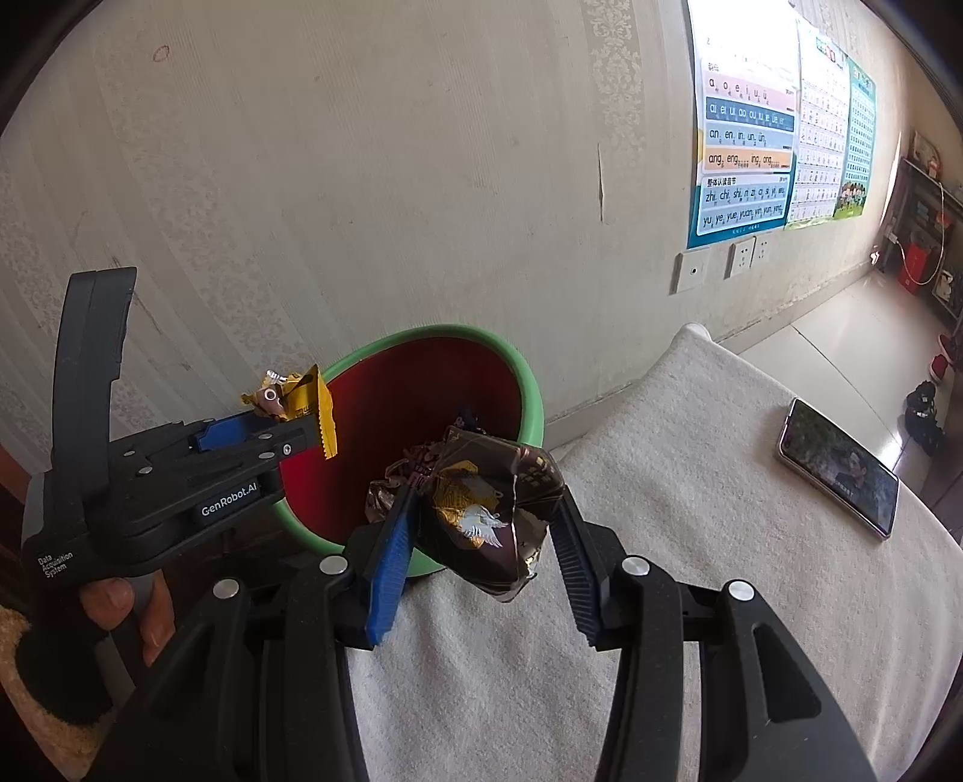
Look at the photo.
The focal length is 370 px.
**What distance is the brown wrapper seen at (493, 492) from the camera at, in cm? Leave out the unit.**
10.8

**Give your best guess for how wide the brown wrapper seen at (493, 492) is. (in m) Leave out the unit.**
0.039

